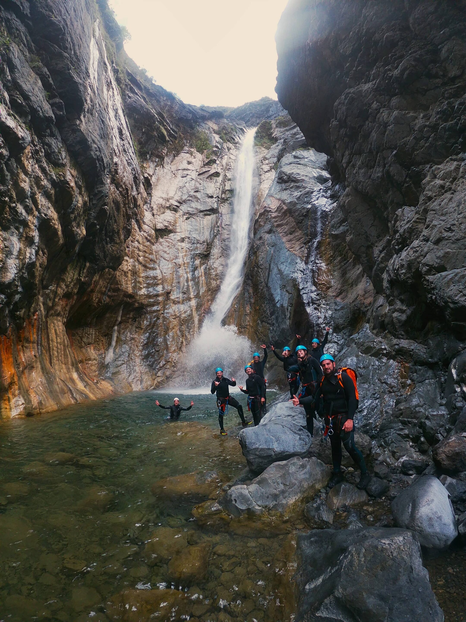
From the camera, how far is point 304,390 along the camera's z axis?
795 cm

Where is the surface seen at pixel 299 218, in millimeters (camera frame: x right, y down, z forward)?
(4408, -6117, 21797)

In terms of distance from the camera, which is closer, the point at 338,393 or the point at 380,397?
the point at 338,393

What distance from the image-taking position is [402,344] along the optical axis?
26.6ft

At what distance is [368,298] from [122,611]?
13349mm

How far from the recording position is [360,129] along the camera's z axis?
454 inches

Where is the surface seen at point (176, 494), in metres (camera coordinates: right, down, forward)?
(-0.95, 3.12, 5.60)

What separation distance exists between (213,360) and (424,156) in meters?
16.5

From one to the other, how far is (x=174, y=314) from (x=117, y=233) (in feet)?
24.7

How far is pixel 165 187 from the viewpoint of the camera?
28328 mm

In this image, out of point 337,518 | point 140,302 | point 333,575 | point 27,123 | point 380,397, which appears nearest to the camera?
point 333,575

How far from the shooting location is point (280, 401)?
10844mm

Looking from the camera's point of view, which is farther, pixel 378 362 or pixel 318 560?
pixel 378 362

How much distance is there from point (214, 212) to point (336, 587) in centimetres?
2896

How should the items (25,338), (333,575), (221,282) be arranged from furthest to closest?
(221,282) > (25,338) > (333,575)

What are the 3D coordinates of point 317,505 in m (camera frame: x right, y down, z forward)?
(1.21, 2.78, 4.72)

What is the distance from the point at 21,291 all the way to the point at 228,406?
353 inches

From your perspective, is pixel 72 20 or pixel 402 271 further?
pixel 72 20

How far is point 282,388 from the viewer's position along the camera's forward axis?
17.6m

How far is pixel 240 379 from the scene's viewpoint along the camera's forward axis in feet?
67.9

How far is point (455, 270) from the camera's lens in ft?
21.6

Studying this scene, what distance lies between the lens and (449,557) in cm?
334

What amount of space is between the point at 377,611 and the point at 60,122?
1569 cm
